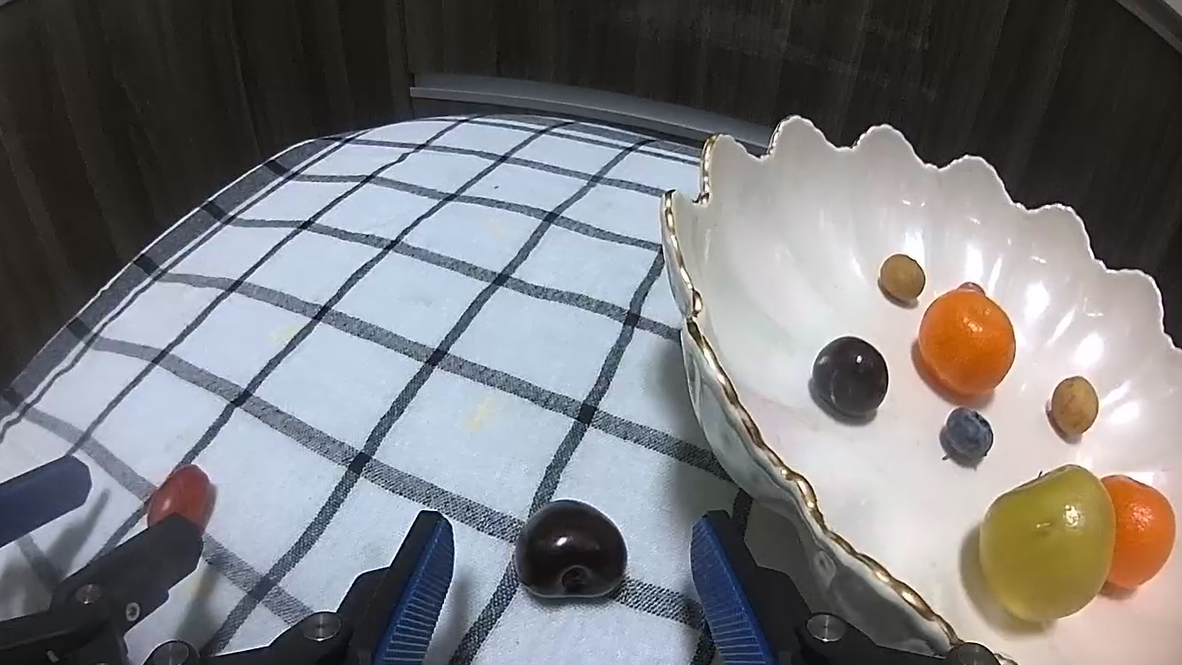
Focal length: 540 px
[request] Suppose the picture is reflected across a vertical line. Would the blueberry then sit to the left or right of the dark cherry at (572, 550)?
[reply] left
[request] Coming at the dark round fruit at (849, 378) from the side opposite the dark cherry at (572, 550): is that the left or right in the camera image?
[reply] right
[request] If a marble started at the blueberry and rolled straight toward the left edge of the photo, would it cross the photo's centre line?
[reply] yes
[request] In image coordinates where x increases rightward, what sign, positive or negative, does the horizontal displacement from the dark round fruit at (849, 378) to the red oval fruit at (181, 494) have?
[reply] negative
